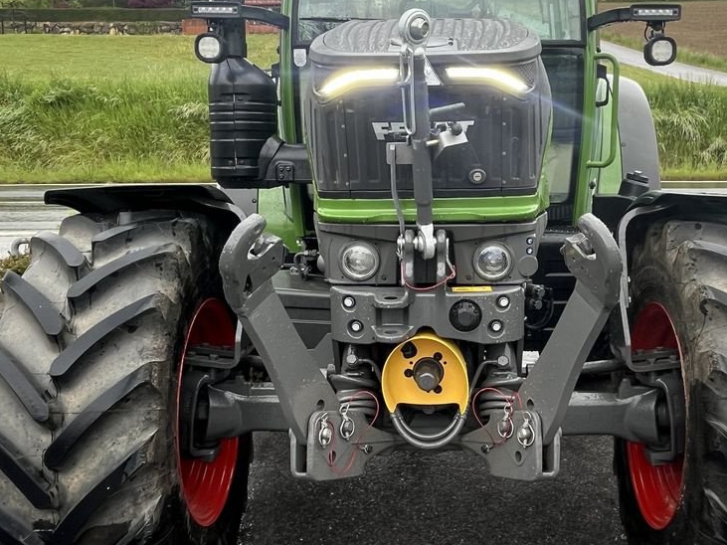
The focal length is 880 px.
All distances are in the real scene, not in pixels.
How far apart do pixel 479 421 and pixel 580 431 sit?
1.12 feet

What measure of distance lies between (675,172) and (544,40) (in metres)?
15.0

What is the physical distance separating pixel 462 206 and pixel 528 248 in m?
0.24

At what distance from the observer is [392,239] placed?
2525 millimetres

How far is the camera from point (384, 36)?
2669mm

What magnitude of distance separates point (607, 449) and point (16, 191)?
1460 centimetres

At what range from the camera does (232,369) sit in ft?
9.87

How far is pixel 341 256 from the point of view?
2572 millimetres

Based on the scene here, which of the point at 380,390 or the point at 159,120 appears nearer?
the point at 380,390

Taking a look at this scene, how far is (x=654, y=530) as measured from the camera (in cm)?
270

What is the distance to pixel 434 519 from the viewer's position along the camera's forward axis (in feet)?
11.3

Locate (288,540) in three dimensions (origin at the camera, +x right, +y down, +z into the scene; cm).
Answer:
(-27, 99, 332)

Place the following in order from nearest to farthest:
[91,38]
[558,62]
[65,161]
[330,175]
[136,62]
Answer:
[330,175] < [558,62] < [65,161] < [136,62] < [91,38]

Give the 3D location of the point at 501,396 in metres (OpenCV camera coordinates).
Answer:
(0.40, 0.36, 2.51)

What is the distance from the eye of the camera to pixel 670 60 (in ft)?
11.6

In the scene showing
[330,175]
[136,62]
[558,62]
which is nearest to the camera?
[330,175]

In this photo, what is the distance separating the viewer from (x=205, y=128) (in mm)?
21171

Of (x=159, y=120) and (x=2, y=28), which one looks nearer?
(x=159, y=120)

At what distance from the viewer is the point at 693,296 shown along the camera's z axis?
2432mm

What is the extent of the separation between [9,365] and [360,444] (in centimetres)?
97

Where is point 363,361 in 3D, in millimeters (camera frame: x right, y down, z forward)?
(2, 258, 2571)

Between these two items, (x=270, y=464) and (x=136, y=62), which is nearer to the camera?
(x=270, y=464)

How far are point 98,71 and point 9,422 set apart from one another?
29.0 meters
